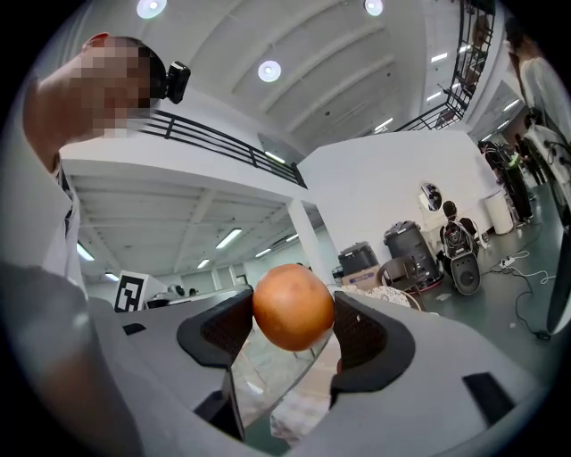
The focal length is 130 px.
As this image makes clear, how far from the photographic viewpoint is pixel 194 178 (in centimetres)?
117.1

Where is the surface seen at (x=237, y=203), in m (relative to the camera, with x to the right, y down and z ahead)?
(-0.944, -0.438, 2.344)

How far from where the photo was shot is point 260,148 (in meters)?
3.018

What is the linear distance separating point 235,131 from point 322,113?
13.072ft

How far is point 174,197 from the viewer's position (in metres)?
1.524

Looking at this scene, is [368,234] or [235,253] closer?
[368,234]

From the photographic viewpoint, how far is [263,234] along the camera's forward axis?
4.415 metres

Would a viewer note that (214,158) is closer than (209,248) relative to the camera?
Yes

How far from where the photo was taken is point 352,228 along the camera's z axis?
262.6 cm

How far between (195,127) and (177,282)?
17.689ft

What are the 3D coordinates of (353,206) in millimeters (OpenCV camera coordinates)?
(1327, -422, 2612)

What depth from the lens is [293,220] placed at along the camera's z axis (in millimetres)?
2455

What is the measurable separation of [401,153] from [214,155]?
3.219m

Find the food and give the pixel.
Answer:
(293, 306)

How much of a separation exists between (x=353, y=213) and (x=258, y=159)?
226.4cm

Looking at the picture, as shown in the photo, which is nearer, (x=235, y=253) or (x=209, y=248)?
(x=209, y=248)

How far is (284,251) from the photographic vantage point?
237.23 inches

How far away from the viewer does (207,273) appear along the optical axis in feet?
16.857
